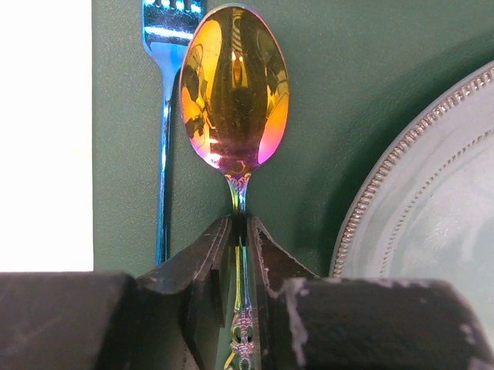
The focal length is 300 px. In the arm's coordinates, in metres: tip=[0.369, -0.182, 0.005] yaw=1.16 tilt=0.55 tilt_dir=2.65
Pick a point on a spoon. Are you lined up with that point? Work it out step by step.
Spoon: at (234, 76)
Spot straight below the gripper: (241, 220)
Offset right in the image ≈ -0.002 m
Offset up in the image ≈ 0.067 m
Image right, in the arm's axes = (cos(yaw), sin(yaw)) = (cos(1.16), sin(1.16)) = (0.399, 0.917)
Image up, in the arm's axes = (-sin(yaw), cos(yaw)) = (-0.917, 0.399)
Move = offset right × image right + offset up × image up = -0.002 × (0.399, 0.917) + 0.067 × (-0.917, 0.399) = (-0.062, 0.025) m
New position = tip + move = (0.369, -0.182) + (-0.062, 0.025) = (0.307, -0.157) m
Length of the move = √((-0.062)² + 0.025²) = 0.067 m
Lined up (within 0.02 m)? 0.067 ≥ 0.02, so no
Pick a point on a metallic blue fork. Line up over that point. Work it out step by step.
Metallic blue fork: at (170, 21)
Spot straight below the gripper: (241, 220)
Offset right in the image ≈ -0.026 m
Offset up in the image ≈ 0.087 m
Image right, in the arm's axes = (cos(yaw), sin(yaw)) = (cos(1.16), sin(1.16)) = (0.399, 0.917)
Image up, in the arm's axes = (-sin(yaw), cos(yaw)) = (-0.917, 0.399)
Move = offset right × image right + offset up × image up = -0.026 × (0.399, 0.917) + 0.087 × (-0.917, 0.399) = (-0.090, 0.011) m
New position = tip + move = (0.369, -0.182) + (-0.090, 0.011) = (0.279, -0.171) m
Length of the move = √((-0.090)² + 0.011²) = 0.091 m
Lined up to begin with (within 0.02 m)? 0.091 ≥ 0.02, so no
